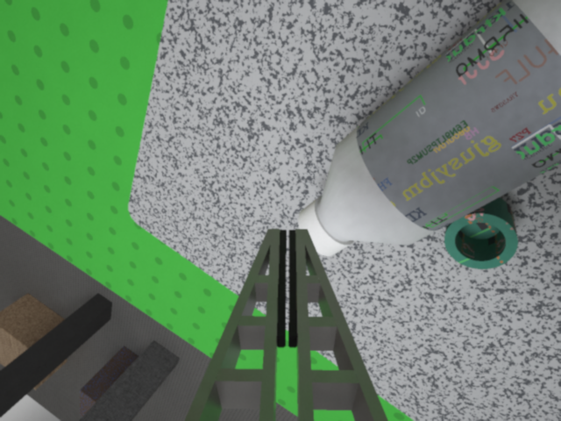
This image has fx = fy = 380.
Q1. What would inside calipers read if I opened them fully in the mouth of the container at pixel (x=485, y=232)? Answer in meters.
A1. about 0.021 m

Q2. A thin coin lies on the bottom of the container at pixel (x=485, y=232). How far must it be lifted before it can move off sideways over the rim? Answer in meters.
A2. about 0.020 m

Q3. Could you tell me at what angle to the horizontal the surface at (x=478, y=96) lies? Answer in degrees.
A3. about 27 deg

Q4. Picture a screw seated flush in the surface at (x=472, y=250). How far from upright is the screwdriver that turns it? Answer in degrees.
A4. about 89 deg

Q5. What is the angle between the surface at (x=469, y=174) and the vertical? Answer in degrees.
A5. about 75 deg

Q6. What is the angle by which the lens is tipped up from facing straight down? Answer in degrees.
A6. about 38 deg

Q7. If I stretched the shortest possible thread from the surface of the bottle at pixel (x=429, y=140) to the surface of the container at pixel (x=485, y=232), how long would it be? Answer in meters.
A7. about 0.006 m

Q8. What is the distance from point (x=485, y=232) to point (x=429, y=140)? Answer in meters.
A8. about 0.089 m

